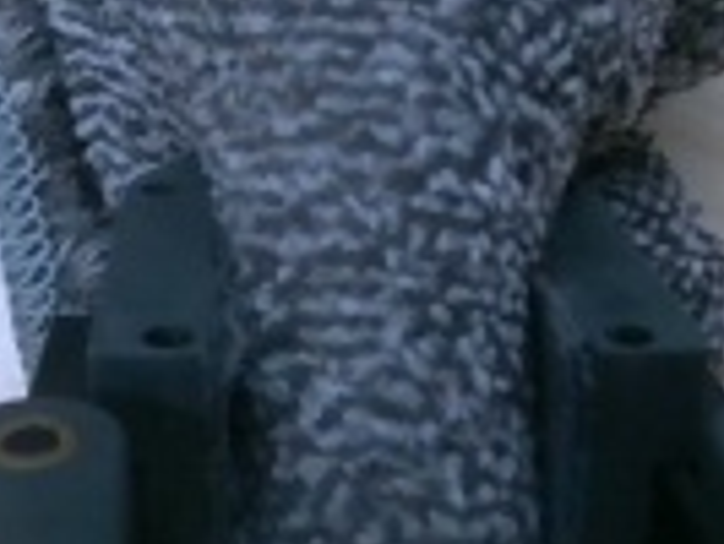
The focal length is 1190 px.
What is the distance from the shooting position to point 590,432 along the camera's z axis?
7.6cm

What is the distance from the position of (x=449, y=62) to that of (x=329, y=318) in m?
0.020

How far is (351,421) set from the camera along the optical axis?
0.077 m

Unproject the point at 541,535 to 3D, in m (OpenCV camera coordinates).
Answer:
(0.011, 0.017, 0.080)

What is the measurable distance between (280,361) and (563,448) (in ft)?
0.062

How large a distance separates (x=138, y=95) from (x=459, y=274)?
0.034m

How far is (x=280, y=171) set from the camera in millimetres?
82

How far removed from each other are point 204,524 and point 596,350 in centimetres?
2.6

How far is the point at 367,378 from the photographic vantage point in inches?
3.05

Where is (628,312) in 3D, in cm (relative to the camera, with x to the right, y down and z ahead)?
(1.7, 0.3, 8.0)

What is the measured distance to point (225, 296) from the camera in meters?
0.081

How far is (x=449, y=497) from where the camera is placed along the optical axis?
0.251 ft

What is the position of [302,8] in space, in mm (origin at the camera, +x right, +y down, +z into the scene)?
(-4, -19, 84)

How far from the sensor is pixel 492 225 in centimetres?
8.2

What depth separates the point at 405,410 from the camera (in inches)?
3.04

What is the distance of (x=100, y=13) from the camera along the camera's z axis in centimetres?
10.2
